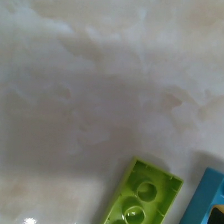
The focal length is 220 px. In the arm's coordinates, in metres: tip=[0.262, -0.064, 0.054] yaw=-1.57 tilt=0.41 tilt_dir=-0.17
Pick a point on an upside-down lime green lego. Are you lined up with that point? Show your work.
Upside-down lime green lego: at (138, 213)
Spot straight below the gripper: (94, 185)
Error right in the picture: about 0.026 m
Error up in the picture: about -0.015 m
Picture right, in the arm's axes = (cos(yaw), sin(yaw)) = (cos(-1.57), sin(-1.57)) = (0.001, -1.000)
Picture up, in the arm's axes = (-sin(yaw), cos(yaw)) = (1.000, 0.001)
Move = error right * picture right + error up * picture up = 0.026 * (0.001, -1.000) + (-0.015) * (1.000, 0.001) = (-0.015, -0.026) m
New position = tip + move = (0.262, -0.064) + (-0.015, -0.026) = (0.247, -0.090) m
Distance to move = sqrt((-0.015)^2 + (-0.026)^2) = 0.030 m
Lined up (within 0.02 m)? 0.030 >= 0.02, so no
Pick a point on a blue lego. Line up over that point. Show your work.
Blue lego: at (202, 208)
Spot straight below the gripper: (94, 185)
Error right in the picture: about 0.064 m
Error up in the picture: about -0.011 m
Picture right, in the arm's axes = (cos(yaw), sin(yaw)) = (cos(-1.57), sin(-1.57)) = (0.001, -1.000)
Picture up, in the arm's axes = (-sin(yaw), cos(yaw)) = (1.000, 0.001)
Move = error right * picture right + error up * picture up = 0.064 * (0.001, -1.000) + (-0.011) * (1.000, 0.001) = (-0.011, -0.064) m
New position = tip + move = (0.262, -0.064) + (-0.011, -0.064) = (0.251, -0.128) m
Distance to move = sqrt((-0.011)^2 + (-0.064)^2) = 0.065 m
Already lined up (within 0.02 m)? 0.065 >= 0.02, so no
